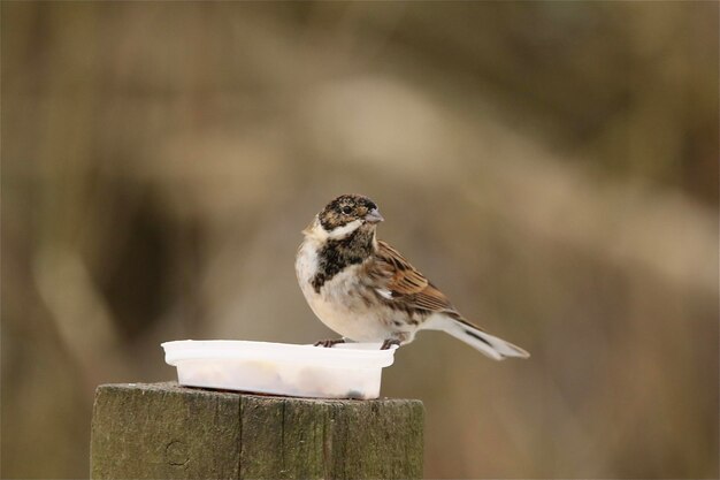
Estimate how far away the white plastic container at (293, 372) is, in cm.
573.5
